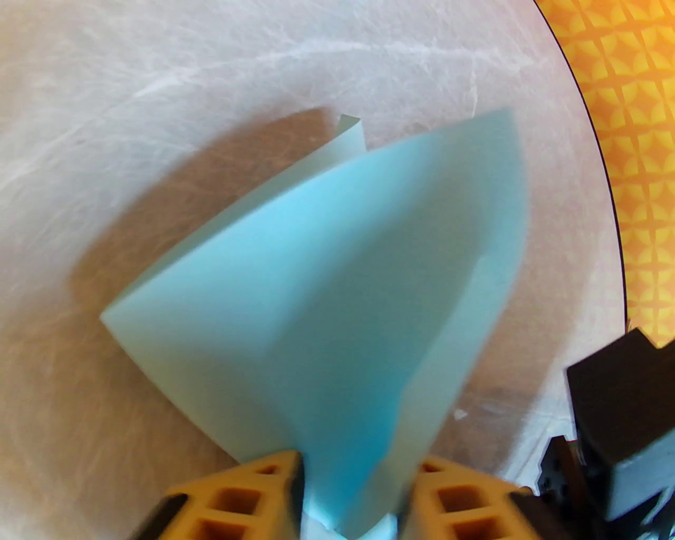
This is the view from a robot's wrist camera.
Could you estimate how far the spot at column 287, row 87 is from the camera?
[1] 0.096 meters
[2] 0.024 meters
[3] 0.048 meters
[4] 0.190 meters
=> 1
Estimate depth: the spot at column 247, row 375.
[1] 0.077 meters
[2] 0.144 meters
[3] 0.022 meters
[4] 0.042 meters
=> 1
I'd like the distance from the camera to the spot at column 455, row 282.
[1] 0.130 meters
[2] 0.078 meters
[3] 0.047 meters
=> 1
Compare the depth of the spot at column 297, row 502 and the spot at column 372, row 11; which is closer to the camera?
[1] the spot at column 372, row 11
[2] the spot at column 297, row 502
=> 2
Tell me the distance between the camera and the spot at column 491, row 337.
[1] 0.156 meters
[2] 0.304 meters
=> 1
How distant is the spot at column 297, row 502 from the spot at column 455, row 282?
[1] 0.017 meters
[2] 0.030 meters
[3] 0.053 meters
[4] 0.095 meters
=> 4
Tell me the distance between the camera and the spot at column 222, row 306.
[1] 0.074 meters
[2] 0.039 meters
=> 1
